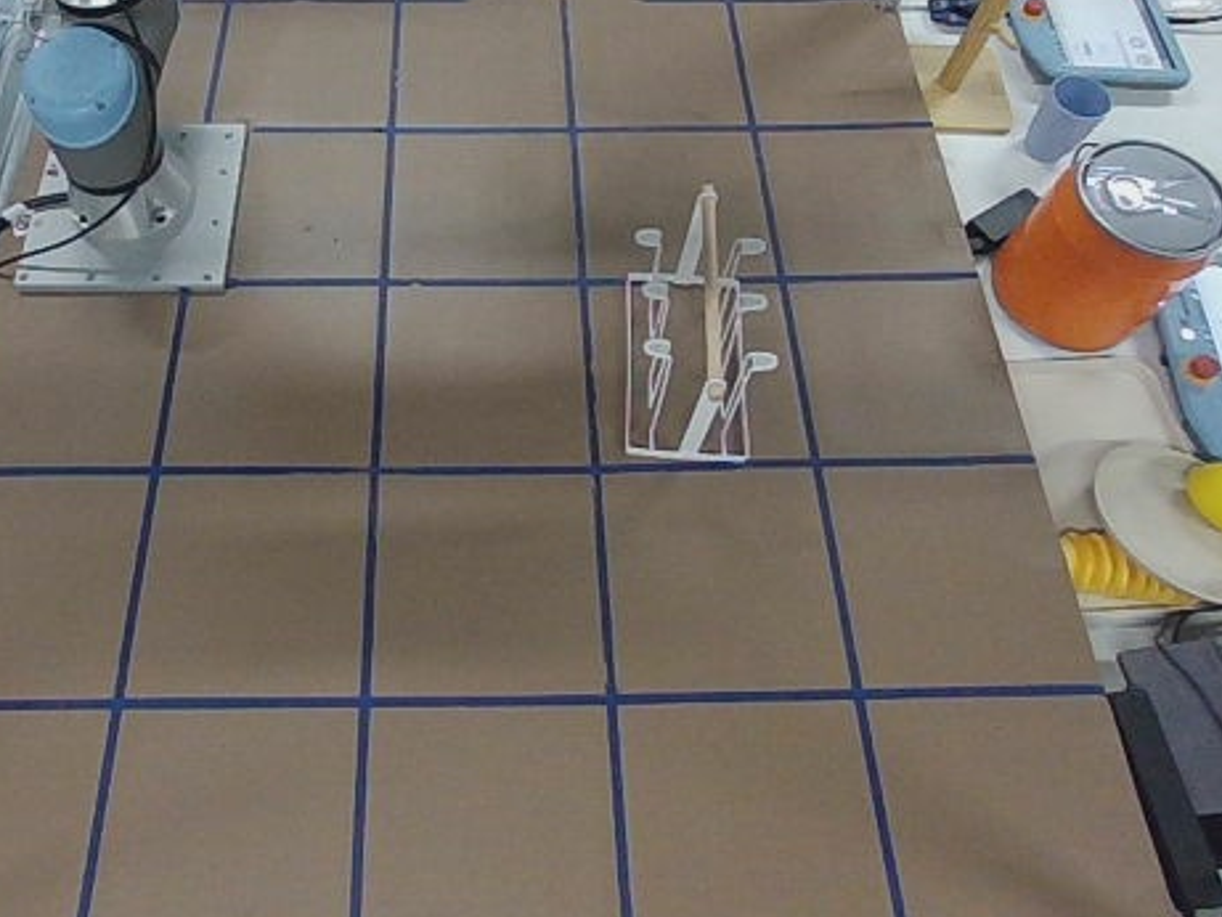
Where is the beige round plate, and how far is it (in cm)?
(1141, 499), 108.6 cm
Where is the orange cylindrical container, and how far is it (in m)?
(1127, 223), 1.057 m
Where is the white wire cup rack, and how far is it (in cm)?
(685, 359), 111.9 cm
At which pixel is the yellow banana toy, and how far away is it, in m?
(1098, 563), 1.042 m
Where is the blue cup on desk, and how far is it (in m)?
(1072, 109), 1.301 m
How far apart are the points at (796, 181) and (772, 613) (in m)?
0.556
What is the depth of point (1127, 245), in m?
1.056
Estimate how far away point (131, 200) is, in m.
1.142
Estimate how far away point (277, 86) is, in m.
1.338
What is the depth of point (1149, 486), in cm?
110.0
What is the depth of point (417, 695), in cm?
94.7
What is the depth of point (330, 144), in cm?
128.7
